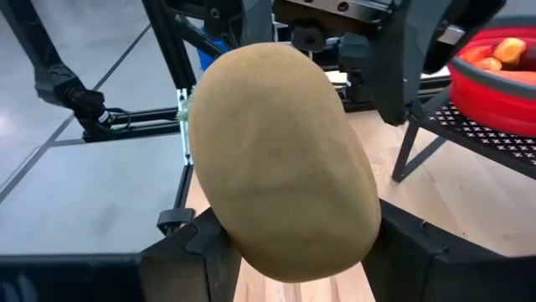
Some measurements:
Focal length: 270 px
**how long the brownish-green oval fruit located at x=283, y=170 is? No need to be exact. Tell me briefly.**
Approximately 7 centimetres.

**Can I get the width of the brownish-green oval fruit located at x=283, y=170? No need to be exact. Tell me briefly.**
Just about 4 centimetres.

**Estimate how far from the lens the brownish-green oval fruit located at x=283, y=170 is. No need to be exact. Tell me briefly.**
It's 7 centimetres away.

